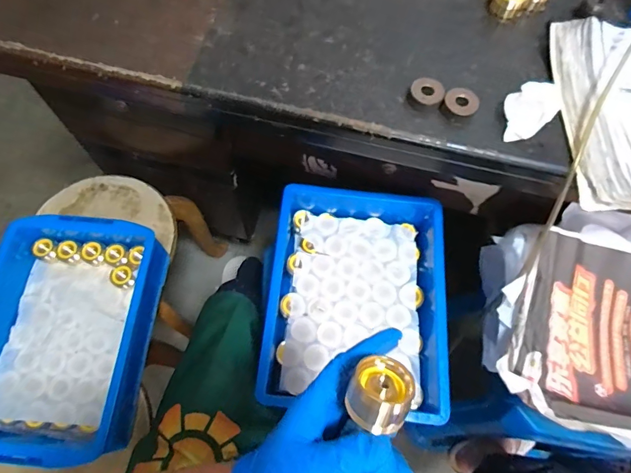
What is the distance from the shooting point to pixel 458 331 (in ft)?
2.974

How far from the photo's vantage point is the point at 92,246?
0.653m

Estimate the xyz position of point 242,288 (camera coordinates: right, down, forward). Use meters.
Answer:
(-0.127, 0.090, 0.669)

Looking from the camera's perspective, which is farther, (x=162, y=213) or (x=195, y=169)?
(x=195, y=169)

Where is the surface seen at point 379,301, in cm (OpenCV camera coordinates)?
(10.3, 10.5, 63.7)

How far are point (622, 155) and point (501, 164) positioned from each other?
4.96 inches

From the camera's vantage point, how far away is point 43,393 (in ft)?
1.930

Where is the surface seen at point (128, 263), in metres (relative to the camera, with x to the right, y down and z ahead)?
(-0.320, 0.046, 0.657)

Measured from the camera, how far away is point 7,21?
52.8 cm

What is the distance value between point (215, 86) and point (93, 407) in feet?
1.666

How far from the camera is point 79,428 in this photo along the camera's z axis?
1.879 feet

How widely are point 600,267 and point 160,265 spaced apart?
2.248ft

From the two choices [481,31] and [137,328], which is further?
[137,328]

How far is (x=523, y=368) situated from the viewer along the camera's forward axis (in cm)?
53.2

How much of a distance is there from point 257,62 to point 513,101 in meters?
0.310

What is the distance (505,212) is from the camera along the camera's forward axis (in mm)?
843

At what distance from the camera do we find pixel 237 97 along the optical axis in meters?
0.478

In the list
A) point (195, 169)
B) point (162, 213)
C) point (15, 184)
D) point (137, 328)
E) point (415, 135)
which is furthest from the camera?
point (15, 184)

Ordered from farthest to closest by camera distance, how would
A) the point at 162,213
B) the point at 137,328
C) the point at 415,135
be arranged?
the point at 162,213 → the point at 137,328 → the point at 415,135

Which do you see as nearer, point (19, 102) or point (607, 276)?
point (607, 276)

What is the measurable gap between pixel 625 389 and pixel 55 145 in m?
1.507

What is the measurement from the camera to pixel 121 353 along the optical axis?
0.557m

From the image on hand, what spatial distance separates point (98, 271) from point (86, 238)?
0.061 metres
